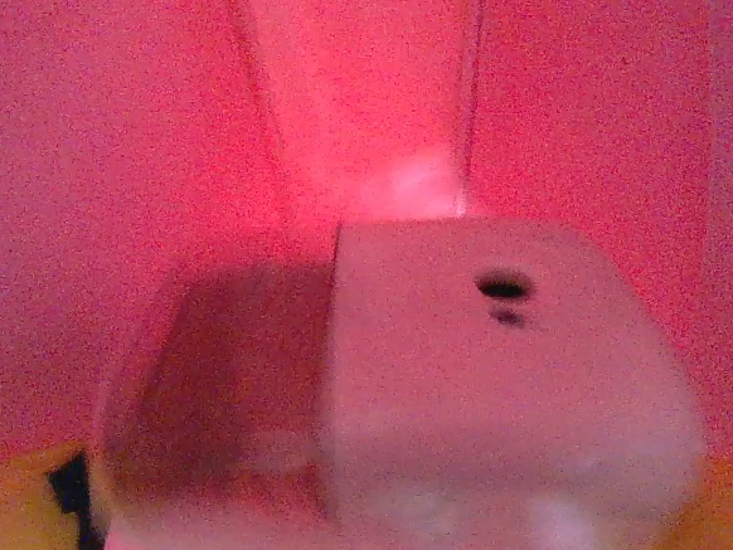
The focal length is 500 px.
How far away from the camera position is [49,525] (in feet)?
0.246

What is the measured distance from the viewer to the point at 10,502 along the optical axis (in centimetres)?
6.6

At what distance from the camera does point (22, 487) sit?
70 millimetres

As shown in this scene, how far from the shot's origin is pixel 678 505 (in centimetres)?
7.4

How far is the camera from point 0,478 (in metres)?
0.072

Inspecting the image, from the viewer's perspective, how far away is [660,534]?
0.251 feet

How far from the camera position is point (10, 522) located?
66mm
